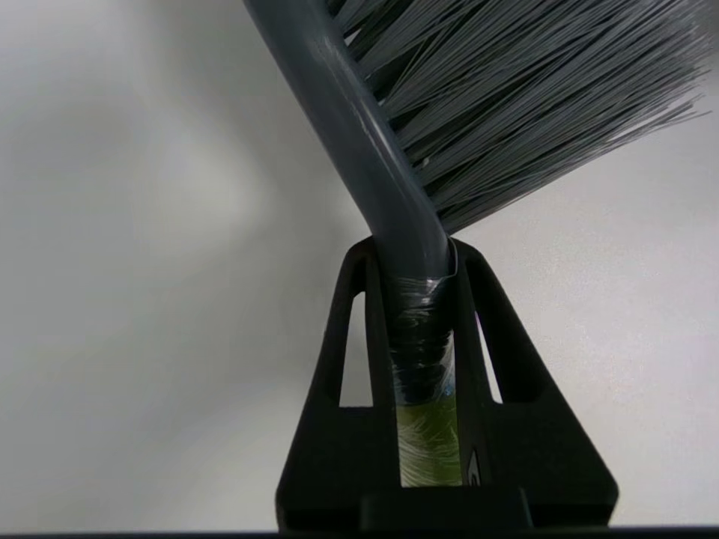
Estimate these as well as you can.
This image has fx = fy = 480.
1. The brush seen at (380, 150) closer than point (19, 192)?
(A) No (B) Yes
B
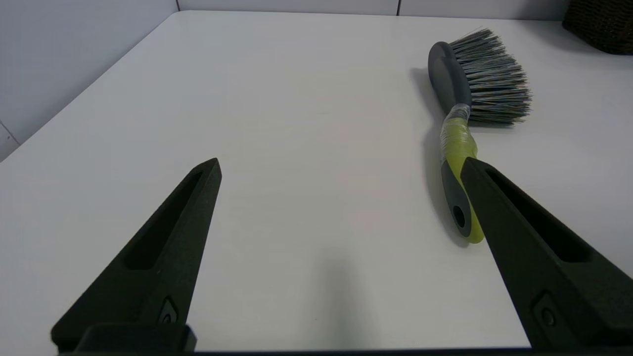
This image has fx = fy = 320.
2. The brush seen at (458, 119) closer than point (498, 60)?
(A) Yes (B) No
A
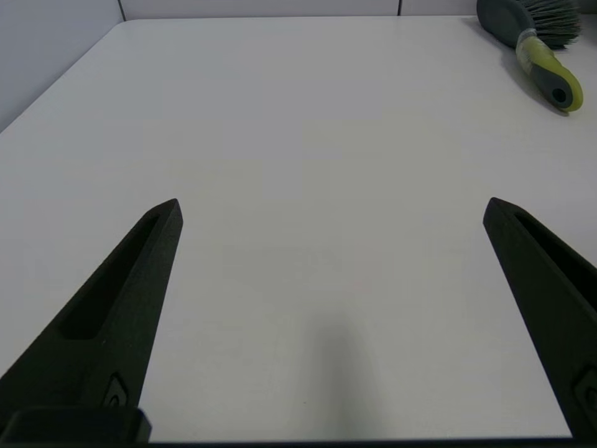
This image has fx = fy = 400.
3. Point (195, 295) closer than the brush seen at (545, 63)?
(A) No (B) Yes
B
